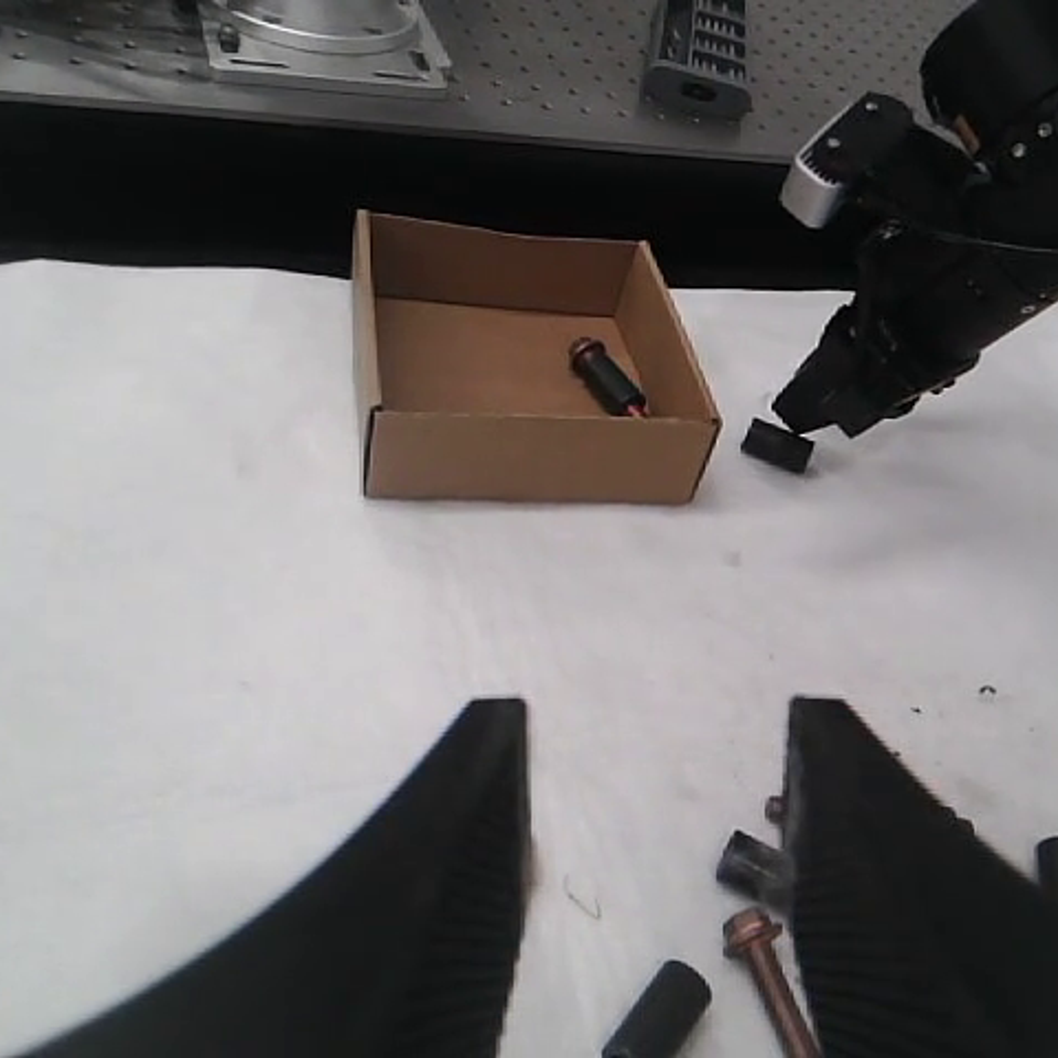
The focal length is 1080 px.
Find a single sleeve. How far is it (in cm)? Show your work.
Location: (779, 441)
Edges: (747, 434), (810, 459)
Span in pixels = √((810 - 747)² + (459 - 434)²) = 68 px
True span ≈ 3.4 cm
Distance = focal length × true span / span in pixels = 1080 × 3.4 / 68 = 54.0 cm
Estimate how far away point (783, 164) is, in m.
0.69
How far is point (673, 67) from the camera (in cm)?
69.2
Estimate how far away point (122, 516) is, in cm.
42.1
